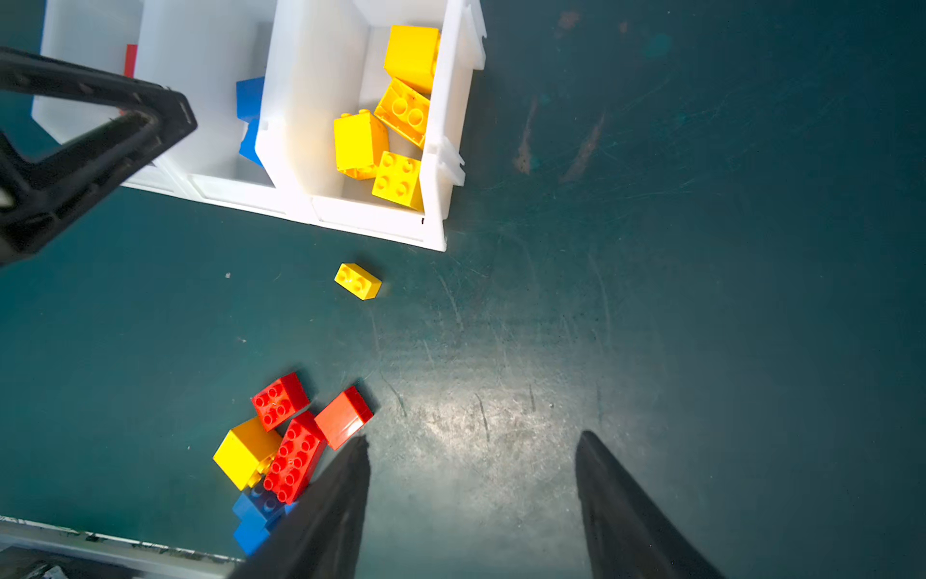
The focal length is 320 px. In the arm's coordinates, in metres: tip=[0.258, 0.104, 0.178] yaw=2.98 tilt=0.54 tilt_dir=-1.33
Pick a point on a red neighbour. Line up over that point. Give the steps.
Red neighbour: pixel (281, 399)
Where the gripper would land: (511, 355)
Error right in the image ~ -0.201 m
Error up in the image ~ -0.044 m
Image right, in the arm's axes = (cos(yaw), sin(yaw)) = (cos(2.98), sin(2.98)) = (-0.987, 0.161)
Image up, in the arm's axes = (-sin(yaw), cos(yaw)) = (-0.161, -0.987)
Move = error right * image right + error up * image up = -0.201 * (-0.987, 0.161) + (-0.044) * (-0.161, -0.987) = (0.205, 0.011) m
New position = tip + move = (0.258, 0.104) + (0.205, 0.011) = (0.463, 0.115) m
Length of the move = sqrt(0.205**2 + 0.011**2) = 0.205 m
Lined up already (within 0.02 m)? 0.205 >= 0.02, so no
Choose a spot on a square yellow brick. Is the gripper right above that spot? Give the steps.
Square yellow brick: pixel (413, 49)
Where the gripper would land: (511, 355)
Error right in the image ~ -0.071 m
Error up in the image ~ 0.218 m
Image right, in the arm's axes = (cos(yaw), sin(yaw)) = (cos(2.98), sin(2.98)) = (-0.987, 0.161)
Image up, in the arm's axes = (-sin(yaw), cos(yaw)) = (-0.161, -0.987)
Move = error right * image right + error up * image up = -0.071 * (-0.987, 0.161) + 0.218 * (-0.161, -0.987) = (0.035, -0.227) m
New position = tip + move = (0.258, 0.104) + (0.035, -0.227) = (0.293, -0.123) m
Length of the move = sqrt(0.035**2 + (-0.227)**2) = 0.230 m
Lined up (within 0.02 m)? 0.230 >= 0.02, so no
